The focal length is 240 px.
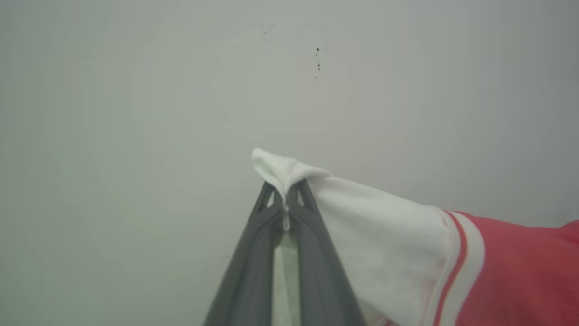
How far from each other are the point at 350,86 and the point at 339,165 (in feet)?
0.481

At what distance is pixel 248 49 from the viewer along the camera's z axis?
390 millimetres

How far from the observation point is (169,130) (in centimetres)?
40.5

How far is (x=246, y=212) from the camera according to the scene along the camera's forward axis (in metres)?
0.447

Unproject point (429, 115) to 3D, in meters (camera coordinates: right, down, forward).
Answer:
(0.269, -0.092, 0.443)

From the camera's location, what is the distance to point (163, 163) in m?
0.415

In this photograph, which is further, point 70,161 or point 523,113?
point 523,113

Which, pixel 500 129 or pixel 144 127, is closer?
pixel 144 127

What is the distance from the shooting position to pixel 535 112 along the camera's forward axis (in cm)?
49.0

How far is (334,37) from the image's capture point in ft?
1.311

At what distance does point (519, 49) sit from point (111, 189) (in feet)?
2.722

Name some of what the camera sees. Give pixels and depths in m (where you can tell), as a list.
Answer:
- white sleeve [371,233]
- wall [130,89]: 0.385 m

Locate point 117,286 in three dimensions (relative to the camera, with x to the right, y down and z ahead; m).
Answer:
(-0.334, 0.240, 0.453)

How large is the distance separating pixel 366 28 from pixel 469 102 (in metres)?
0.250

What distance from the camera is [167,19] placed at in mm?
368

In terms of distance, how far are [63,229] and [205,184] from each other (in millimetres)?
275

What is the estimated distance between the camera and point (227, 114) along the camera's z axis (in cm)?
40.9
